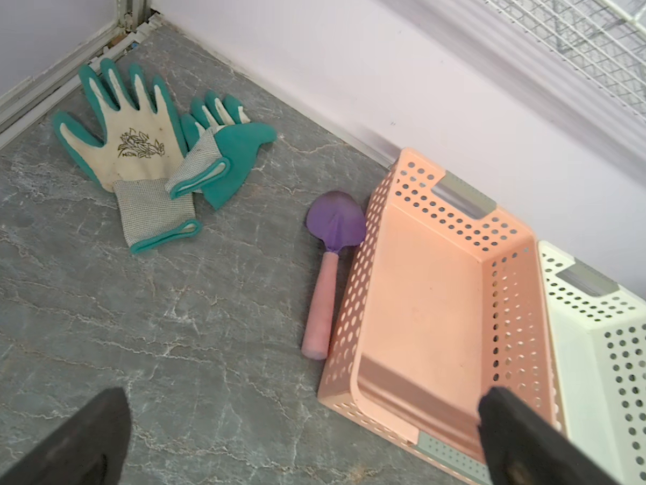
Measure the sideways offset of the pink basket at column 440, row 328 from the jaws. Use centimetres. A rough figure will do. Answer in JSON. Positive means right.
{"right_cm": 17}
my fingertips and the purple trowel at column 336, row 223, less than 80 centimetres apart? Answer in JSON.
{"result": true}
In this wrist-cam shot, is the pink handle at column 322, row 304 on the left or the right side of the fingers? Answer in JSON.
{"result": "right"}
